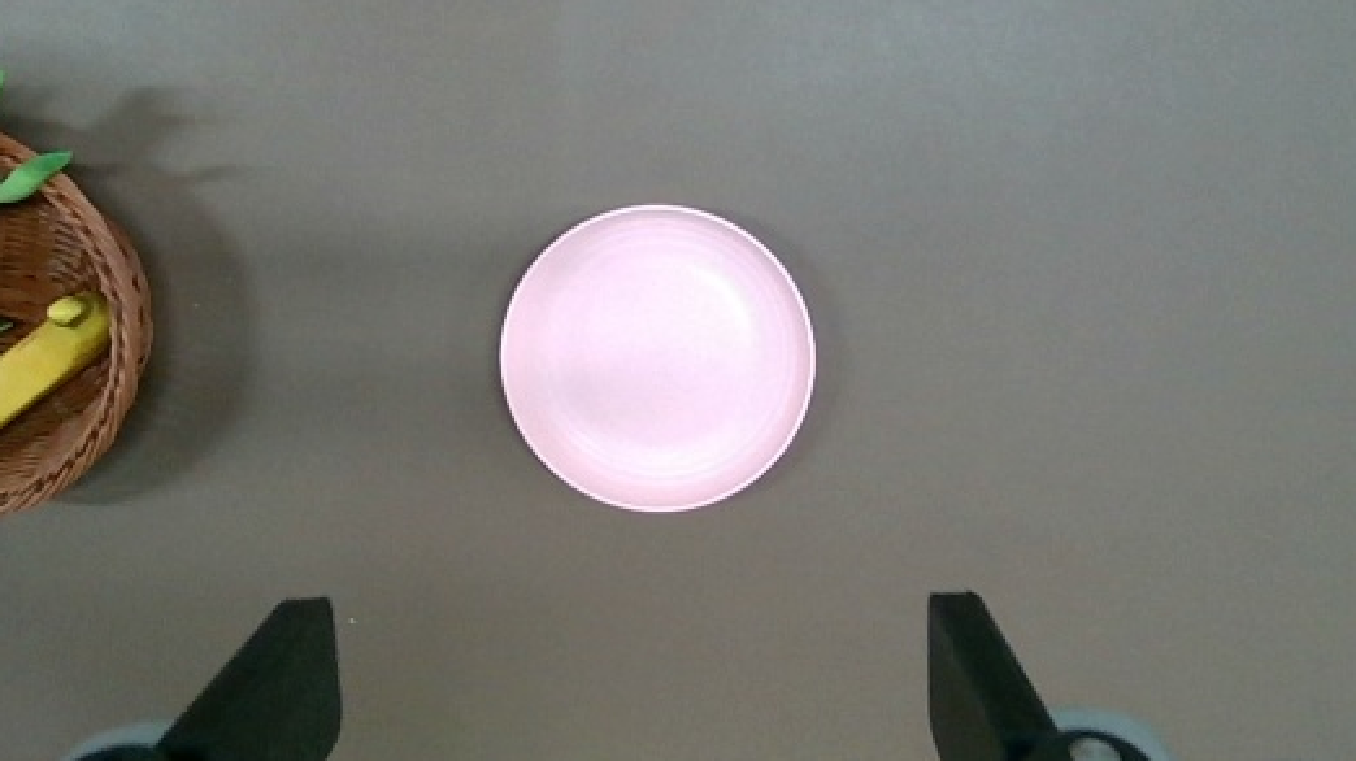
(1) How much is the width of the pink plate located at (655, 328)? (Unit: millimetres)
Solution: Width-wise, the pink plate located at (655, 328) comes in at 196 mm.
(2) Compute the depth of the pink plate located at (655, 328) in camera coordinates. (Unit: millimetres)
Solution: The pink plate located at (655, 328) sits 642 mm from the camera.
